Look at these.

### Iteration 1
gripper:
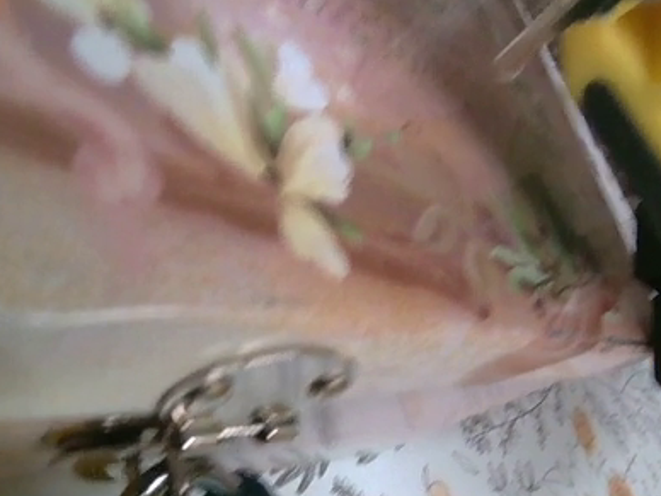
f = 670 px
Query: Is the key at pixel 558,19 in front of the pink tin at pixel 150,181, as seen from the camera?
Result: no

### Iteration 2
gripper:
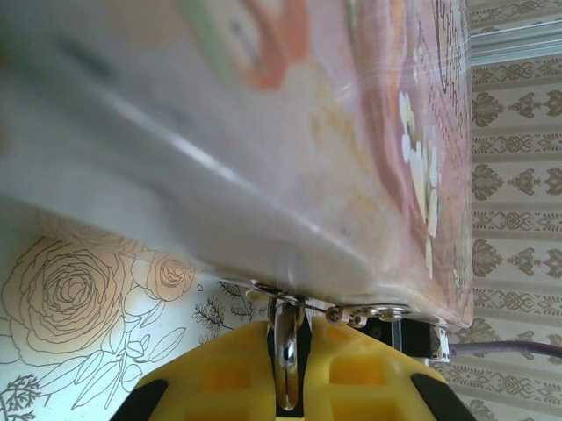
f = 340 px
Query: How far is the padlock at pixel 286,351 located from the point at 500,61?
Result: 0.767 m

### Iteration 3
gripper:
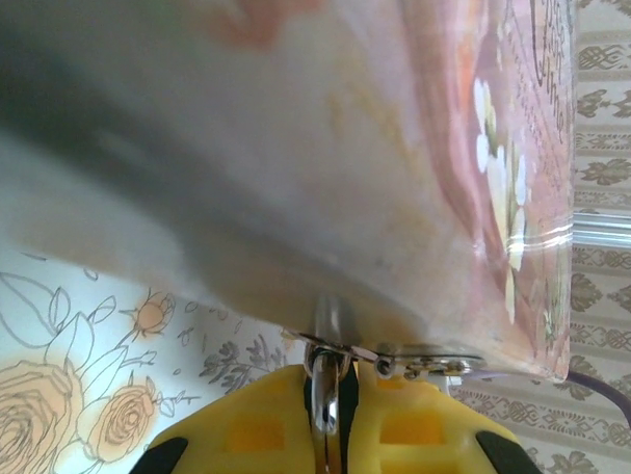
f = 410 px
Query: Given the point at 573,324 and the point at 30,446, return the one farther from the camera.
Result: the point at 573,324
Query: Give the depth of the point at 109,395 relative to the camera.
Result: 0.138 m
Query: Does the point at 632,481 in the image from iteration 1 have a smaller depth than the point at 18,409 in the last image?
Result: no
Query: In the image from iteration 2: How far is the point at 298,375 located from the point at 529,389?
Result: 0.691 m
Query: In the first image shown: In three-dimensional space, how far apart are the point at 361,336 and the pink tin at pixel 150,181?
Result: 0.027 m
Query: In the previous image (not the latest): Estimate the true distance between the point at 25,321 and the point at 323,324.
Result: 0.080 m
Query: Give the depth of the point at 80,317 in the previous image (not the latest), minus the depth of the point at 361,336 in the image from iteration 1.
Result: 0.037 m
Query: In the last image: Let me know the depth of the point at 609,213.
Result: 0.676 m
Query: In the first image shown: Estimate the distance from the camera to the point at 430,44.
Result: 0.113 m
